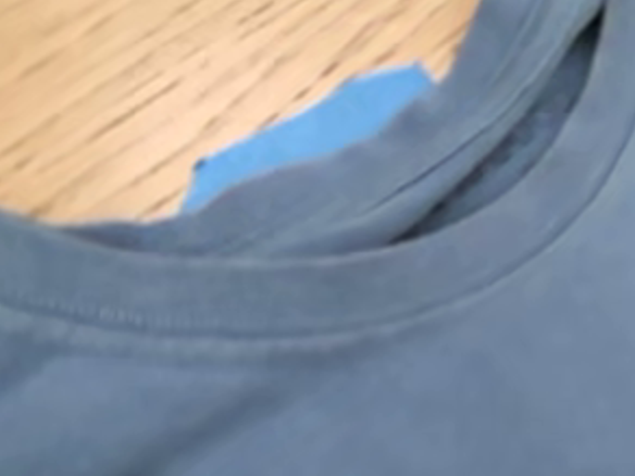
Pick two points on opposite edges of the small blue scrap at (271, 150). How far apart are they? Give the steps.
True span ≈ 6.4 cm
Opposite edges: (185, 194), (427, 73)
Apparent span = √((427 − 185)² + (194 − 73)²) = 271 px
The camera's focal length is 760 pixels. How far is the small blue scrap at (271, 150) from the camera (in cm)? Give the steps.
Distance from the camera = focal length × true span ÷ apparent span = 760 × 6.4 ÷ 271 = 17.9 cm
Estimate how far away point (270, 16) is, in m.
0.181
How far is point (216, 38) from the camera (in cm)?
17.7
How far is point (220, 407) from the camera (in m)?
0.152
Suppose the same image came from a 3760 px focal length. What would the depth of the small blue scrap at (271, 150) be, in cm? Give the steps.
Distance from the camera = focal length × true span ÷ apparent span = 3760 × 6.4 ÷ 271 = 88.8 cm
